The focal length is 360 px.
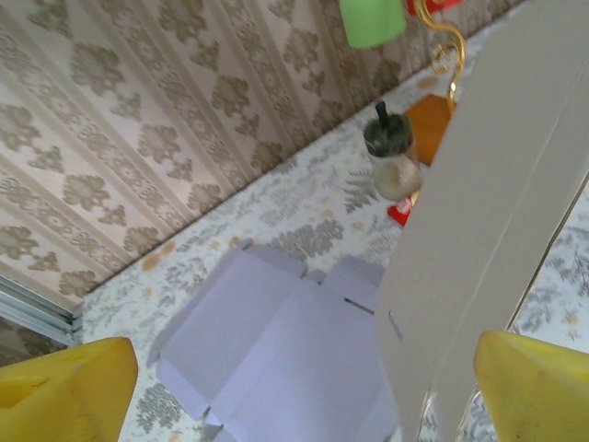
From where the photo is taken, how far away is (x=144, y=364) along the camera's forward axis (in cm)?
51.7

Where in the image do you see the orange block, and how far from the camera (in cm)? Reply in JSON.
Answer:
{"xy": [428, 115], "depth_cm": 58.8}

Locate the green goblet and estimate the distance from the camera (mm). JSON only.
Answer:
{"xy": [373, 18], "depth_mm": 472}

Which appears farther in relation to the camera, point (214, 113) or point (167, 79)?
point (214, 113)

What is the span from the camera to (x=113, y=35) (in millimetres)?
476

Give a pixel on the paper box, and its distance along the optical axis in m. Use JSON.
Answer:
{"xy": [276, 350], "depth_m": 0.445}

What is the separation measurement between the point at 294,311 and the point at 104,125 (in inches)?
15.49

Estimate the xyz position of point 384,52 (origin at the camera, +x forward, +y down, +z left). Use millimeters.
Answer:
(666, -316, -162)

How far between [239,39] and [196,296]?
40.2cm

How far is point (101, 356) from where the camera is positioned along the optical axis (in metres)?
0.08

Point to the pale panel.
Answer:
[497, 212]

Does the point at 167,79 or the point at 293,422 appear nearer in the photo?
the point at 293,422

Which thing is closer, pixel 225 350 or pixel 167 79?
pixel 225 350

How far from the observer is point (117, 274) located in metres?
0.69

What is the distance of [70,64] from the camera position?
18.66 inches

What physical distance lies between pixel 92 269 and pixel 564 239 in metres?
0.73

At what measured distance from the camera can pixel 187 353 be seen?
0.50 metres

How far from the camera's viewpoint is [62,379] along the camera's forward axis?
0.07m

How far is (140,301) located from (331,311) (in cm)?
34.9

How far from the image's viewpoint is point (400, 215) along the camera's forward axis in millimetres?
491

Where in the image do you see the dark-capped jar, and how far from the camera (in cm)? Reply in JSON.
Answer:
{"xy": [391, 161], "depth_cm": 46.7}

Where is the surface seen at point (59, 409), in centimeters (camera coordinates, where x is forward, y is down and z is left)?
(6.7, 3.6, 4.5)
